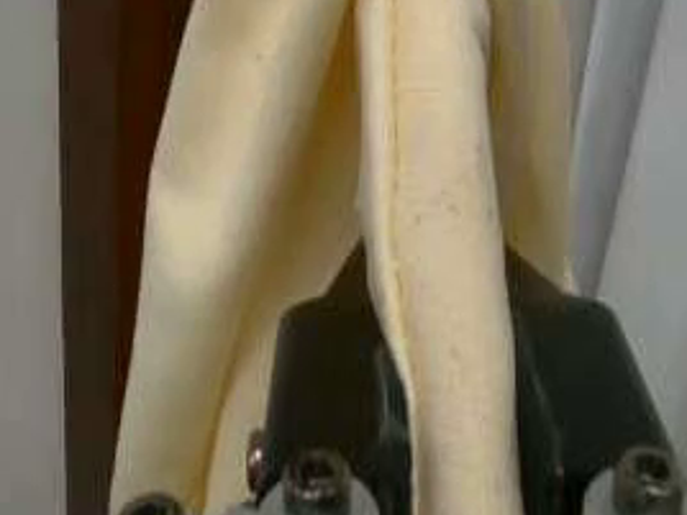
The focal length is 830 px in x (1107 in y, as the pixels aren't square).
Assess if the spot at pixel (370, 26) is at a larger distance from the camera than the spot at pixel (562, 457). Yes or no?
Yes
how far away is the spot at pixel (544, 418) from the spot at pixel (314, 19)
2.5 inches
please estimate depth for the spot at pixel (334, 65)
5.4 inches
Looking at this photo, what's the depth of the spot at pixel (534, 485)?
3.9 inches
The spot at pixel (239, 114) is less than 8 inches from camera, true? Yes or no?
Yes
